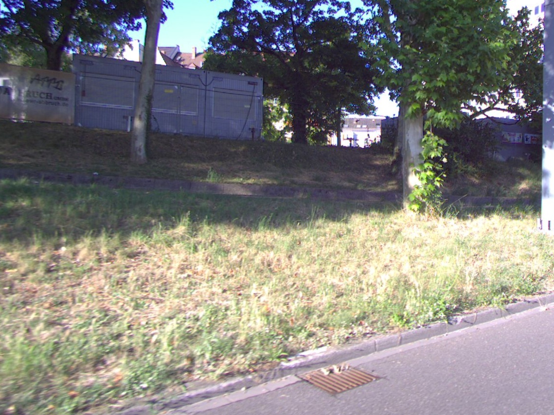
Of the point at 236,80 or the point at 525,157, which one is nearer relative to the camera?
the point at 236,80

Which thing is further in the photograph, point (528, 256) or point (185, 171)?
point (185, 171)

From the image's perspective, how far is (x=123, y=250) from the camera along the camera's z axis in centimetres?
726

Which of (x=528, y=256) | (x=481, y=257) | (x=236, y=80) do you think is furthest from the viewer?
(x=236, y=80)

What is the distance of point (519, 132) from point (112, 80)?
22315 millimetres

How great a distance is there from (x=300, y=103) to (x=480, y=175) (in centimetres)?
944

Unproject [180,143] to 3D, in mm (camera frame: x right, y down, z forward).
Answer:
(-3454, -2248, 18037)

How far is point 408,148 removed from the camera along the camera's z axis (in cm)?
1055

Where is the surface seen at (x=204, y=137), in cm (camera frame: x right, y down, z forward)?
(-279, -265, 1923)

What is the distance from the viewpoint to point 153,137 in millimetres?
18080

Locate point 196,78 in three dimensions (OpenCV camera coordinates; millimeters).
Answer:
(-3262, -5123, 20318)

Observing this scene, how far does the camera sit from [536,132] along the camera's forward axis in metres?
27.8

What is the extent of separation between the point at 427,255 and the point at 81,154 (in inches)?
474

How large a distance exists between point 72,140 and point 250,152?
6.00 meters

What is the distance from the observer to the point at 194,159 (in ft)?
56.7

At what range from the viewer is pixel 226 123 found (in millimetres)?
20792

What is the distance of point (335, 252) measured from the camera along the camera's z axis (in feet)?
25.3

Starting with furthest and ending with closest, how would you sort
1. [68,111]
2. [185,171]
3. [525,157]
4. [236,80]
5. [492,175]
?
[525,157] > [492,175] > [236,80] > [68,111] > [185,171]

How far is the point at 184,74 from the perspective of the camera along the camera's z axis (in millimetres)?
20162

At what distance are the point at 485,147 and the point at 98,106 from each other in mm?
18093

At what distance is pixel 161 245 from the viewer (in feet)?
25.1

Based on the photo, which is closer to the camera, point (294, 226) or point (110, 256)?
point (110, 256)

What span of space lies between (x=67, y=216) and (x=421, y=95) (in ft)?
21.9
